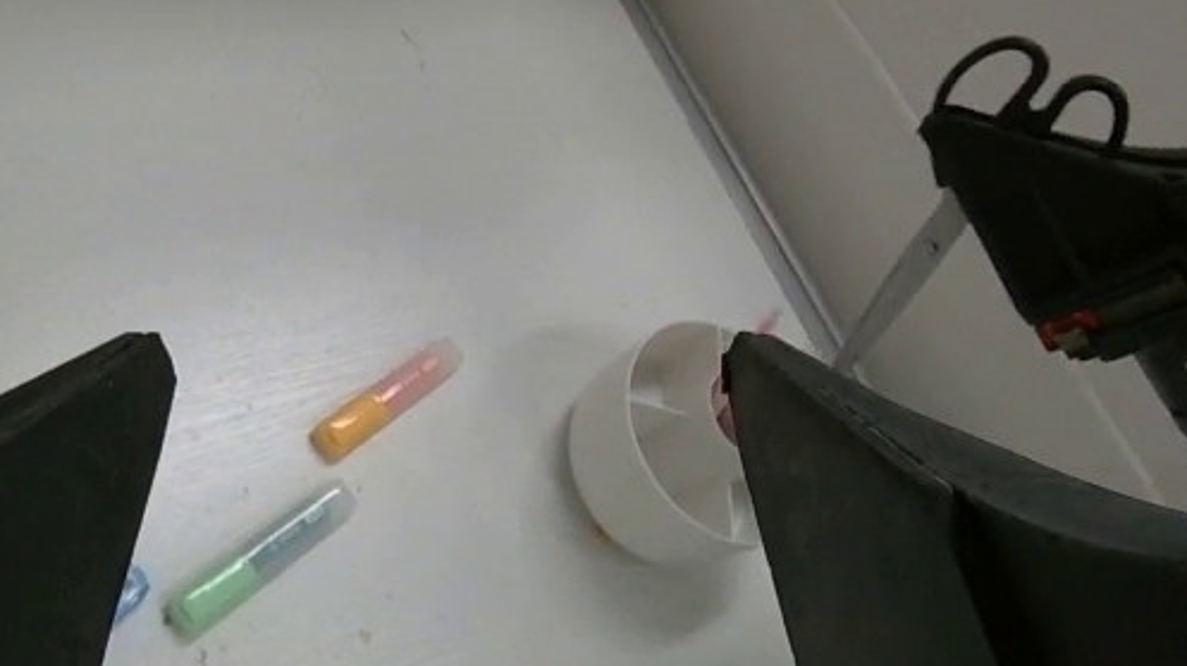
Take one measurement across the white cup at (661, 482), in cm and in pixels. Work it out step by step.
Real size ≈ 13.7 cm
Edges: (644, 342), (672, 562)
Size in pixels = √((672 - 644)² + (562 - 342)²) = 222 px
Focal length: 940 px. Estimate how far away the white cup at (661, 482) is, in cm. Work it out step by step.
Depth = focal length · real size / size in pixels = 940 · 13.7 / 222 = 58.0 cm
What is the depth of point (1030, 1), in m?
0.690
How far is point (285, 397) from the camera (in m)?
0.570
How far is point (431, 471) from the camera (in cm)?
58.9
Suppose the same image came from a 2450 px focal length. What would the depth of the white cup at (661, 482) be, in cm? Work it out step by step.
Depth = focal length · real size / size in pixels = 2450 · 13.7 / 222 = 151.2 cm
